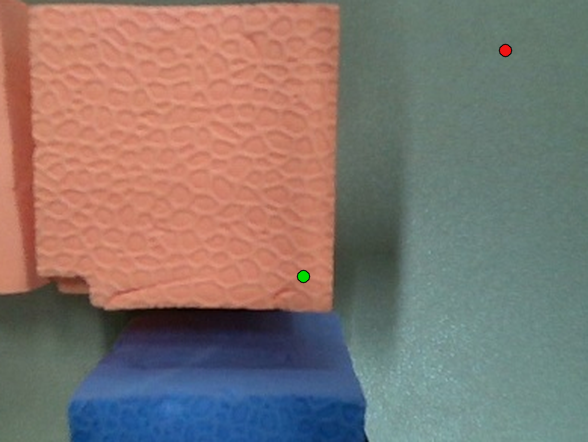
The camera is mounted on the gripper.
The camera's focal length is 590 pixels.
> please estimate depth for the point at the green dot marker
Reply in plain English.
About 113 mm.
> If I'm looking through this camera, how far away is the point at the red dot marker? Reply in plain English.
Maybe 170 mm.
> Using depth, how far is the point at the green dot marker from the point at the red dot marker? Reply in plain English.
101 mm
